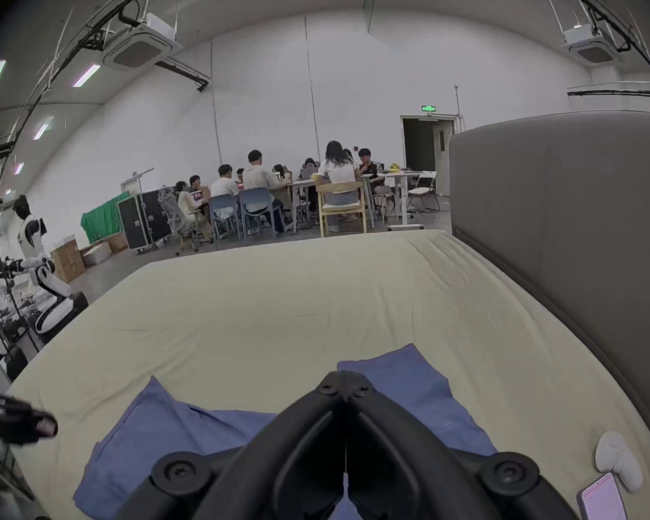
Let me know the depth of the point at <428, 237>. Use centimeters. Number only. 108.0
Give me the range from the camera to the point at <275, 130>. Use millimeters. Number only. 5371
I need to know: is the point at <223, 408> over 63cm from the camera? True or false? false
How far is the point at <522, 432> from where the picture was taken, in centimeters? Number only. 20.8
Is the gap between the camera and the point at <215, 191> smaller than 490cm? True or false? true
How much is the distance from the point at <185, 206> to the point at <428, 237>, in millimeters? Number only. 3870
